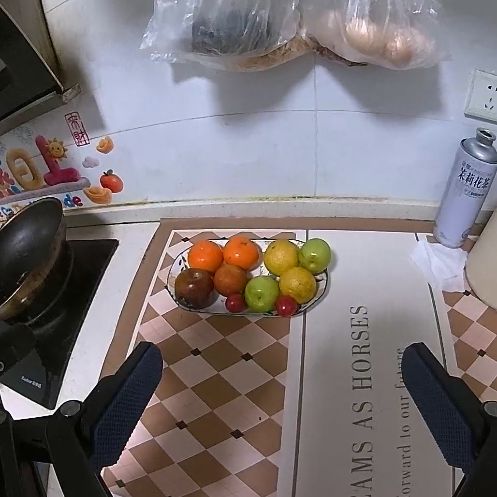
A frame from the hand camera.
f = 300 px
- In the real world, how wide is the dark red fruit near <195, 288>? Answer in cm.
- 6.3 centimeters.
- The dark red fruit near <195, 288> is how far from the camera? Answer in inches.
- 17.7 inches.
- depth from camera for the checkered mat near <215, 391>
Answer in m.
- 0.403 meters.
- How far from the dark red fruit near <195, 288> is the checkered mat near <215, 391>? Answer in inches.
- 6.3 inches.
